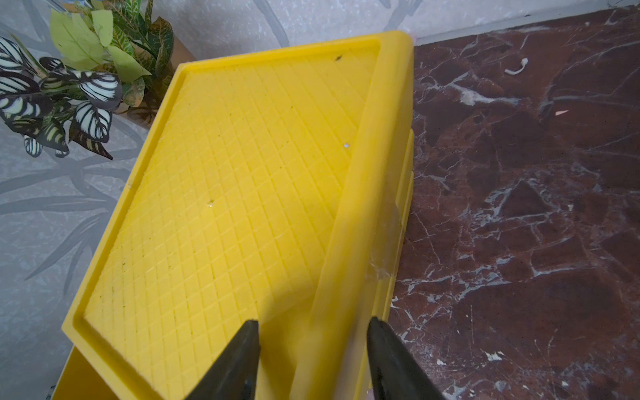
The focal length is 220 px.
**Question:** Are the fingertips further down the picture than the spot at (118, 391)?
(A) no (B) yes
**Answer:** A

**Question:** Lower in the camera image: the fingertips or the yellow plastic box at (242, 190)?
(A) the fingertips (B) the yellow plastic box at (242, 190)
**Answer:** A

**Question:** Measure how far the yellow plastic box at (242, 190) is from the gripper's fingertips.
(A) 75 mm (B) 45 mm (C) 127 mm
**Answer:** A

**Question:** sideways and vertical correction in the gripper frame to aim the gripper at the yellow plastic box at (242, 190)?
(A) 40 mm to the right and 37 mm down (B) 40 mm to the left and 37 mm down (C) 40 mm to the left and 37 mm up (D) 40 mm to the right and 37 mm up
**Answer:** C

